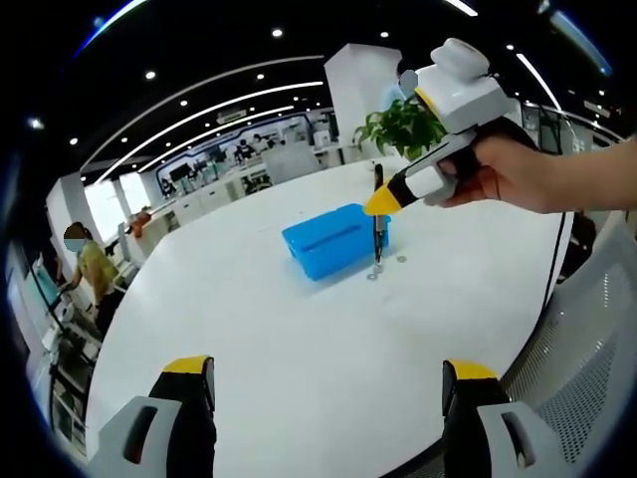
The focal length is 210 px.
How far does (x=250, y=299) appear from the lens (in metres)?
0.324

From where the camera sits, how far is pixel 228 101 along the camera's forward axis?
3140 millimetres

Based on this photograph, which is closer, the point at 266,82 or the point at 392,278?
the point at 392,278

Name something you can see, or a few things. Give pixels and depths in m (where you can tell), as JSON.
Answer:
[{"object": "seated person", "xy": [85, 264]}, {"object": "potted plant", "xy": [403, 124], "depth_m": 0.544}]

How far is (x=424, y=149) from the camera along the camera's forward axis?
1.893ft

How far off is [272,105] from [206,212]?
3.670 meters

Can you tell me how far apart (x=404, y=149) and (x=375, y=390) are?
705 millimetres

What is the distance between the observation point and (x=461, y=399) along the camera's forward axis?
5.8 centimetres

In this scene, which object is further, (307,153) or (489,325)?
(307,153)

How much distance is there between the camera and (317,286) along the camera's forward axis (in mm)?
319

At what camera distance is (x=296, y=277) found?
13.72 inches

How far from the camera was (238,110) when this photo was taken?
384.8 centimetres

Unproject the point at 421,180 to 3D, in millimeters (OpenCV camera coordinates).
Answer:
(71, -61, 150)

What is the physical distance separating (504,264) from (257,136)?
218.99 inches

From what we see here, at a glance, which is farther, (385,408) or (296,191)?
(296,191)

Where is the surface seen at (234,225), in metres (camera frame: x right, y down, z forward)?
(-0.330, -0.109, 0.657)

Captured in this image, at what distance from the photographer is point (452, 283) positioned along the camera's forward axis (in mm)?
261

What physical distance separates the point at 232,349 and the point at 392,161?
1.108m
